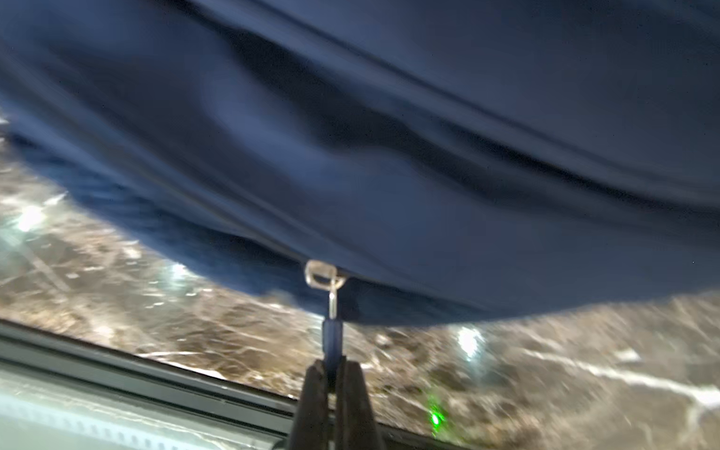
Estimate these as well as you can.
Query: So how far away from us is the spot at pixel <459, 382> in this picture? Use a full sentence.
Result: The depth at the spot at pixel <459, 382> is 0.188 metres.
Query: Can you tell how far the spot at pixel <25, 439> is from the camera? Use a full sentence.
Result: The spot at pixel <25, 439> lies at roughly 0.269 metres from the camera.
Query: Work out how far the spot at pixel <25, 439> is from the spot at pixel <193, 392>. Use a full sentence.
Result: Measured in 3D, the distance from the spot at pixel <25, 439> to the spot at pixel <193, 392> is 0.209 metres.
